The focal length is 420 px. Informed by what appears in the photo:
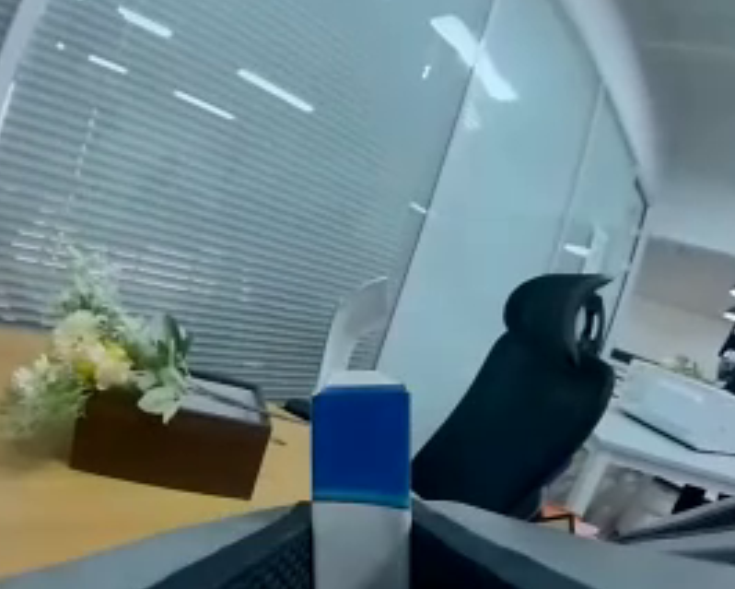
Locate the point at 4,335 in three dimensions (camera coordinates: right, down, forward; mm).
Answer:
(-598, 69, 549)

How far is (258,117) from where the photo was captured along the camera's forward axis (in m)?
0.820

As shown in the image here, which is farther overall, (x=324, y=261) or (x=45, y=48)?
(x=324, y=261)

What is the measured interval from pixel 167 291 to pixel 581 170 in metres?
2.073

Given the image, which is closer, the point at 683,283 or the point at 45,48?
the point at 45,48

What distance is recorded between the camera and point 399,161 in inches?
44.03

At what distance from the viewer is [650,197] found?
10.599ft

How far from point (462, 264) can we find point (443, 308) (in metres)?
0.173

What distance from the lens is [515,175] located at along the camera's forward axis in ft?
5.112

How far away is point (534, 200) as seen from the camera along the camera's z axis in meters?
1.732

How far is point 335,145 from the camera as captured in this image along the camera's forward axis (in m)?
0.967

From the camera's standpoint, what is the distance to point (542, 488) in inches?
21.20

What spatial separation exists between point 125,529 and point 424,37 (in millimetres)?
1243

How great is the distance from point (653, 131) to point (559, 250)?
180.4cm

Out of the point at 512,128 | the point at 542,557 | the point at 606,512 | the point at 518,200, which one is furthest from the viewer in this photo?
the point at 606,512

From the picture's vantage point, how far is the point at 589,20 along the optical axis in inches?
67.14

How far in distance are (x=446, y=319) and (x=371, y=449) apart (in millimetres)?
1422

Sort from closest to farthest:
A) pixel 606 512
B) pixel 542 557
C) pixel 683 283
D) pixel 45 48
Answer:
pixel 542 557 → pixel 45 48 → pixel 606 512 → pixel 683 283

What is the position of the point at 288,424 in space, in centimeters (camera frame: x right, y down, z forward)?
(-12.8, 21.5, 66.1)

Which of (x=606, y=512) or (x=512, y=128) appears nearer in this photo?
(x=512, y=128)

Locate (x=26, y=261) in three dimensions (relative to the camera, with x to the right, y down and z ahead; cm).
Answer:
(-59.0, -5.9, 59.4)

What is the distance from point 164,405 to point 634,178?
346.9 centimetres

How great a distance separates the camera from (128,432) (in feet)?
1.206
